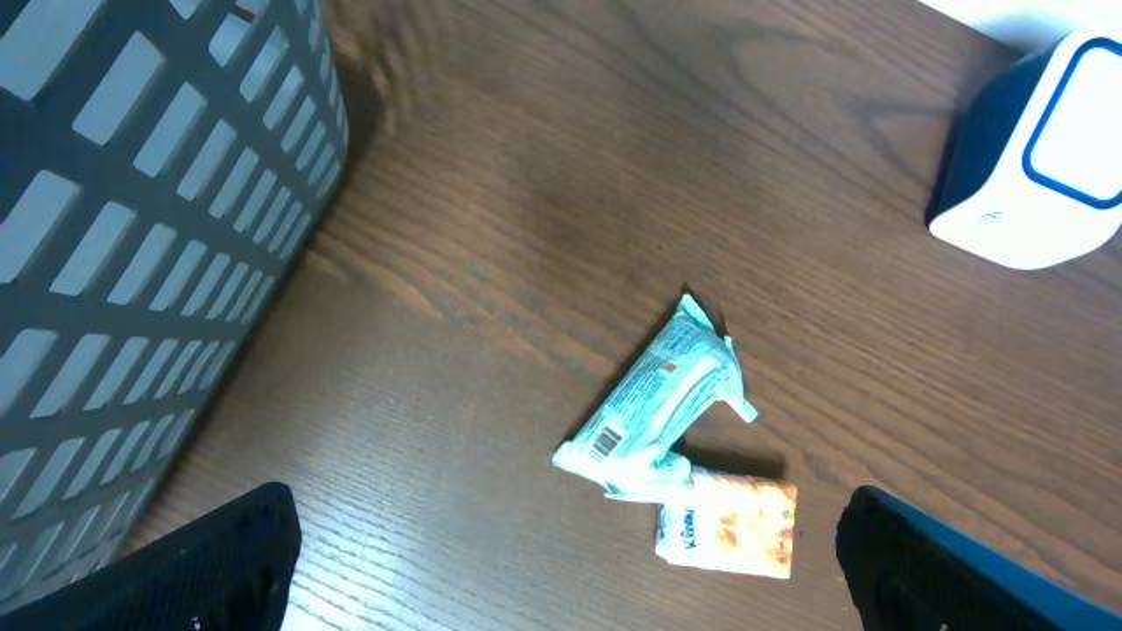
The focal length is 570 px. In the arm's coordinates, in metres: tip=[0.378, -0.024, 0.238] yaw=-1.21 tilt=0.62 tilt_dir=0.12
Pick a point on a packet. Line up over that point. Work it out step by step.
Packet: at (684, 375)
Where the gripper would land: (493, 432)
Error right in the image ≈ 0.102 m
Error up in the image ≈ 0.032 m
Image right, in the arm's axes = (cos(yaw), sin(yaw)) = (cos(-1.21), sin(-1.21)) = (0.353, -0.936)
Image up, in the arm's axes = (-sin(yaw), cos(yaw)) = (0.936, 0.353)
Move = error right × image right + error up × image up = 0.102 × (0.353, -0.936) + 0.032 × (0.936, 0.353) = (0.066, -0.084) m
New position = tip + move = (0.378, -0.024) + (0.066, -0.084) = (0.444, -0.108) m
Distance to move = √(0.066² + (-0.084)²) = 0.107 m
Already lined up (within 0.02 m)? 0.107 ≥ 0.02, so no
